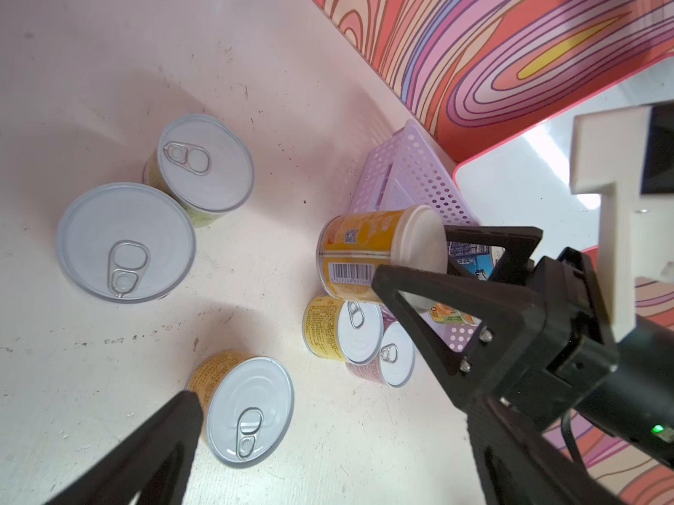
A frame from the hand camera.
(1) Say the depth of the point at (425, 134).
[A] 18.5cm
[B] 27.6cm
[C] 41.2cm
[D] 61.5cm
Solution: D
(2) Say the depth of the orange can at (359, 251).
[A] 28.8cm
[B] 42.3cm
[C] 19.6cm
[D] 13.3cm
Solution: C
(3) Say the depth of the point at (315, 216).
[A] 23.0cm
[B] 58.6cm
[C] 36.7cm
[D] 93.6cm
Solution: C
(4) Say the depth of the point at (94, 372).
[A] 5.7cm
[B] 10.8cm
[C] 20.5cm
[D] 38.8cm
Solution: C
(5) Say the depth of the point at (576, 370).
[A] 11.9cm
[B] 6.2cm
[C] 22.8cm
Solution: A
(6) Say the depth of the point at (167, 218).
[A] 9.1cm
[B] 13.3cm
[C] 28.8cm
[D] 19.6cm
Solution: D
